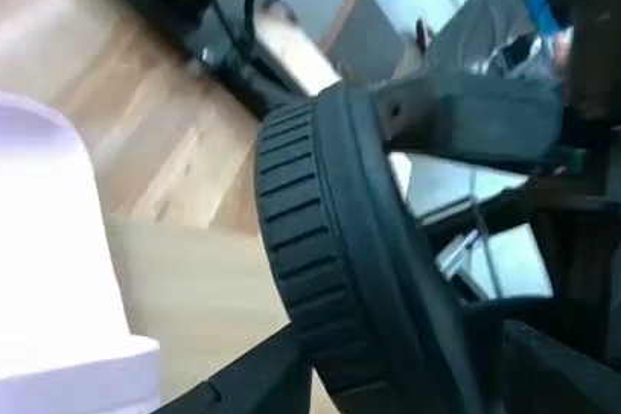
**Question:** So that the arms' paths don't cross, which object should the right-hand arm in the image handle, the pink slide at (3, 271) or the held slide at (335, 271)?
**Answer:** the held slide

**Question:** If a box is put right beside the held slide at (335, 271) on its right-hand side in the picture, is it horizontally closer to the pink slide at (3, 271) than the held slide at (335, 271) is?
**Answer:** no

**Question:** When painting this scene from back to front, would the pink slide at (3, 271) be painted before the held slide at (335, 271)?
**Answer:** yes

